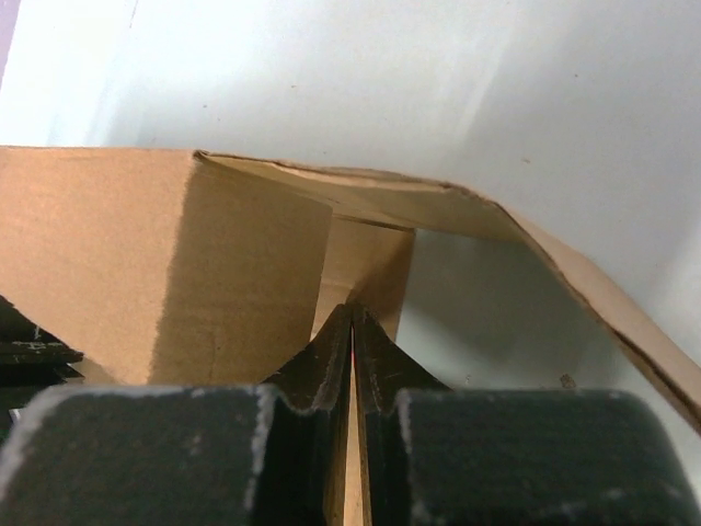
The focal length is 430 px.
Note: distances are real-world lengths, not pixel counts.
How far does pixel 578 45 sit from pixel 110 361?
0.480 ft

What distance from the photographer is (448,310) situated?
14.0 cm

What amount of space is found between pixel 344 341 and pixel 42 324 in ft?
0.249

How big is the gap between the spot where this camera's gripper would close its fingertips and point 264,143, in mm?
96

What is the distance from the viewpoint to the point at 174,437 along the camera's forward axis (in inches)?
1.26

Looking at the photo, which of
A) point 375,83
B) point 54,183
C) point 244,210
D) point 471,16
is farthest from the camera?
point 375,83

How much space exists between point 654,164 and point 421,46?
0.086m

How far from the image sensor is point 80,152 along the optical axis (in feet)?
0.340

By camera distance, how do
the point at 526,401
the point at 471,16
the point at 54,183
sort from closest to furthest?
the point at 526,401, the point at 54,183, the point at 471,16

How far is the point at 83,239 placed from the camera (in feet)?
0.323

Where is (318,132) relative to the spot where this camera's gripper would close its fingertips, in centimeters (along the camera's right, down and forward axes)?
(-1.4, -7.3, 2.8)

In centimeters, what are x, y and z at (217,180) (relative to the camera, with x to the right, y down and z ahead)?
(-2.6, -1.6, 8.2)

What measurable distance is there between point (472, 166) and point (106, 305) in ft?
0.363

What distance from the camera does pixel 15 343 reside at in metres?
0.177

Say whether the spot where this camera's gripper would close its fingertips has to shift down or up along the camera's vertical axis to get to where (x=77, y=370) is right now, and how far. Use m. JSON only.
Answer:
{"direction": "down", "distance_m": 0.032}

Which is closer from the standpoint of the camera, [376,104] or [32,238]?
[32,238]

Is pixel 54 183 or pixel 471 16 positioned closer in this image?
pixel 54 183

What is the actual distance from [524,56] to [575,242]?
60 mm

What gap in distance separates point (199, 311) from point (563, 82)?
11.8 cm

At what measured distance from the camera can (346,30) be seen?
6.80 inches

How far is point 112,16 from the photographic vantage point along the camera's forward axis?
11.51 inches

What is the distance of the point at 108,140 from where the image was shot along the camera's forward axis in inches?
11.23

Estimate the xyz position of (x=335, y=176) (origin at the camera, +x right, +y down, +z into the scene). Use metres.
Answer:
(-0.004, -0.016, 0.078)

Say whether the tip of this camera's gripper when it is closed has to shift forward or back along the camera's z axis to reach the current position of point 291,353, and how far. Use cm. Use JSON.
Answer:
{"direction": "back", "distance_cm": 4.5}

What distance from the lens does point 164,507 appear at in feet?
0.095

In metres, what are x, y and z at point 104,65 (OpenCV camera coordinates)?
(-0.175, -0.140, 0.295)
